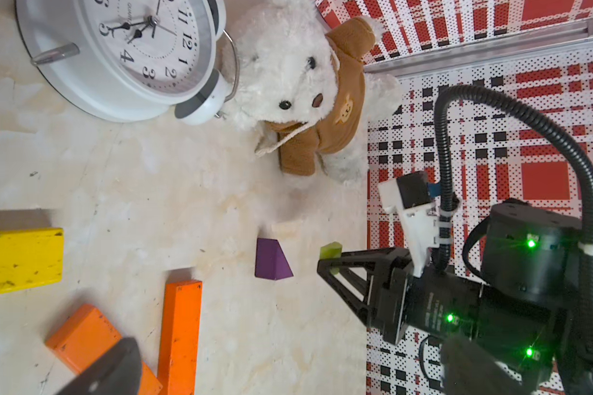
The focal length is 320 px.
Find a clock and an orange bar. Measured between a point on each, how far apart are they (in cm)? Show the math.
Clock: pixel (120, 19), depth ~ 19.4 cm
Orange bar: pixel (181, 293), depth ~ 26.5 cm
Offset across the image ~ 17.9 cm
Depth offset = 26.5 - 19.4 = 7.1 cm
Total distance = sqrt(offset across the image**2 + depth offset**2) = sqrt(17.9**2 + 7.1**2) = 19.3 cm
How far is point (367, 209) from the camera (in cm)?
77.5
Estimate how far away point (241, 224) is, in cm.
35.2
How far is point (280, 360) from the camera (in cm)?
40.9
